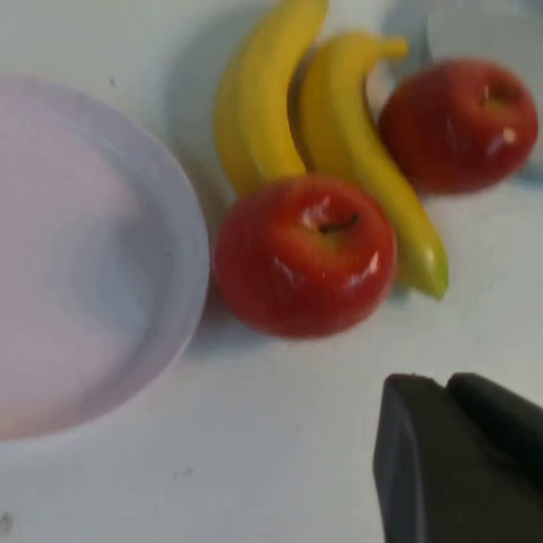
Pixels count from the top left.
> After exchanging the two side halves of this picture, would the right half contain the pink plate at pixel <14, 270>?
Yes.
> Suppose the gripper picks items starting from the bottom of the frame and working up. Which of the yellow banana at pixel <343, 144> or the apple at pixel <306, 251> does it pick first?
The apple.
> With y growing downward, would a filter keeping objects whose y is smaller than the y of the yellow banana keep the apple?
No.
